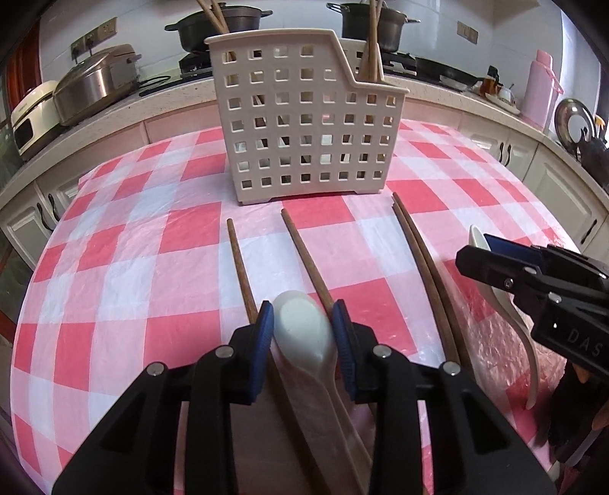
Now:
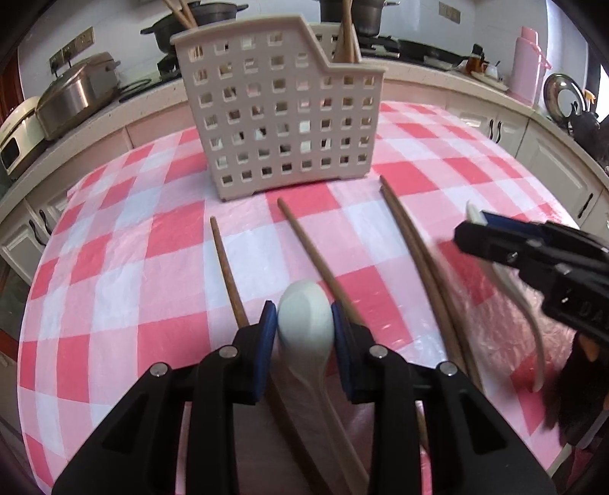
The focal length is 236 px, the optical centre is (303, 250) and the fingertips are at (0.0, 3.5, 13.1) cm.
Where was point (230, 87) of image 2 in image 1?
[259, 95]
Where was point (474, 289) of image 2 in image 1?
[476, 306]
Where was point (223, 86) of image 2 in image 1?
[253, 93]
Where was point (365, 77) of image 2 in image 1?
[388, 97]
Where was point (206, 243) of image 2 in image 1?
[222, 243]
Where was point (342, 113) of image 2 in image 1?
[363, 130]
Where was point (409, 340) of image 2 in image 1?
[413, 350]
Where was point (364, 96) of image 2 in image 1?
[385, 115]
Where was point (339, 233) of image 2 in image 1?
[352, 245]
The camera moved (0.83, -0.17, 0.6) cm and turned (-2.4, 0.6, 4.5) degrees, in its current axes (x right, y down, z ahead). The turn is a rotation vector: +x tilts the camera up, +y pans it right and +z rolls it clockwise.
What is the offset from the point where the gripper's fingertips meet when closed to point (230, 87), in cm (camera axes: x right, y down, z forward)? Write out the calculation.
Match in image 1: (259, 95)
Lens distortion: too large to triangulate
Depth by eye ≈ 12.3 cm
Right of the camera ≈ -4.8 cm
Down from the camera ≈ -10.8 cm
From the fingertips = (right, down, depth) - fingertips = (-4.8, -10.8, 12.3) - (0.0, 3.5, 13.1) = (-4.8, -14.3, -0.8) cm
Between the fingers? no
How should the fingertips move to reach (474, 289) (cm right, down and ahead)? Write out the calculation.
Match in image 1: (476, 306)
Lens distortion: too large to triangulate
Depth by eye ≈ 13.4 cm
Right of the camera ≈ 12.2 cm
Down from the camera ≈ 2.7 cm
From the fingertips = (right, down, depth) - fingertips = (12.2, 2.7, 13.4) - (0.0, 3.5, 13.1) = (12.2, -0.8, 0.3) cm
Between the fingers? no
